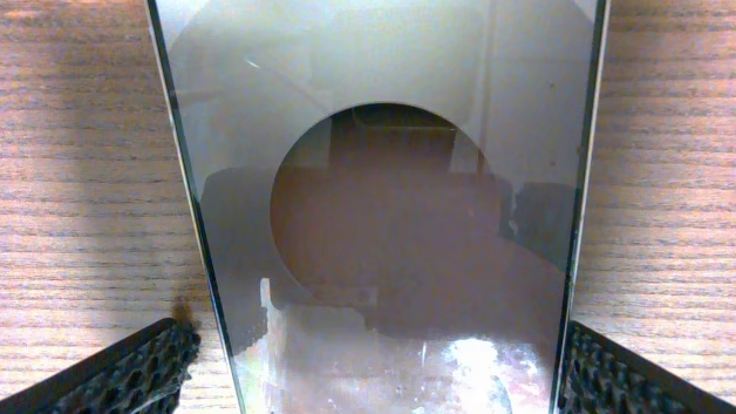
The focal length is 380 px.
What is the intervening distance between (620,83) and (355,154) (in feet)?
0.180

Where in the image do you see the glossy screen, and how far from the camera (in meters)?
[392,171], 0.076 meters

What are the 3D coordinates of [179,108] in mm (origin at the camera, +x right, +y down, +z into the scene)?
(-37, -19, 74)

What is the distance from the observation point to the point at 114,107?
3.11 inches

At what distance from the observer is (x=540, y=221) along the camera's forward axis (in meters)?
0.079

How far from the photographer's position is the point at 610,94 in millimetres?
76

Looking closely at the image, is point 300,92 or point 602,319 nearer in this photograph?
point 300,92

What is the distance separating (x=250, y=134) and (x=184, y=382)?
0.072 metres

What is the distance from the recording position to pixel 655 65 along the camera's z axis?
74 mm

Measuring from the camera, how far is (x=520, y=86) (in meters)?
0.070

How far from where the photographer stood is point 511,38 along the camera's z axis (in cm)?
6.7

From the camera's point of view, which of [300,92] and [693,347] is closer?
[300,92]

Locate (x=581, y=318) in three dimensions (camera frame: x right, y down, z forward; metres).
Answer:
(0.053, 0.027, 0.093)

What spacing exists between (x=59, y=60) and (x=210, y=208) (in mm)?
42

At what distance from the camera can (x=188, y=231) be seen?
8.7 centimetres

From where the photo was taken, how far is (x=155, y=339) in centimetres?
8.6

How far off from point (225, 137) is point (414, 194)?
0.127 feet
